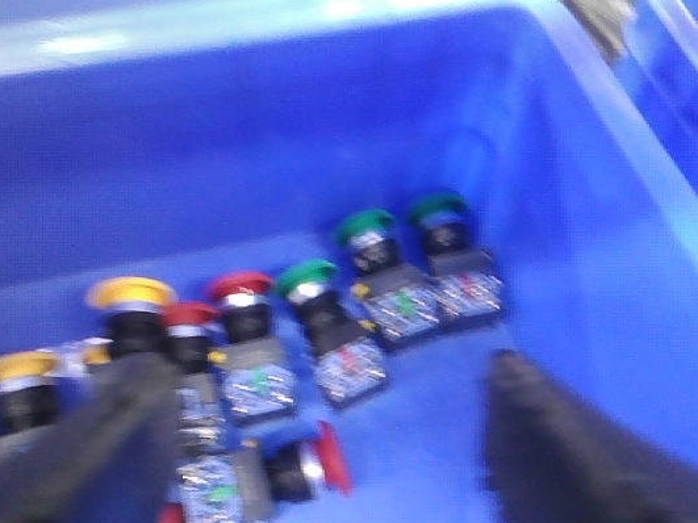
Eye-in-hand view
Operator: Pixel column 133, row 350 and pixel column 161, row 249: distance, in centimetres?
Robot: 8.8 centimetres.
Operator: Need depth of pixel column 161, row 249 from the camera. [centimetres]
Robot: 37.2 centimetres.
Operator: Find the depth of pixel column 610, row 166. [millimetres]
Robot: 258 millimetres.
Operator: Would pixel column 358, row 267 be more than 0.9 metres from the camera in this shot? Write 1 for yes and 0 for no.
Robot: 0
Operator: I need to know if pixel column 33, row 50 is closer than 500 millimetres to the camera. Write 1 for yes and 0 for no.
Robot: 1
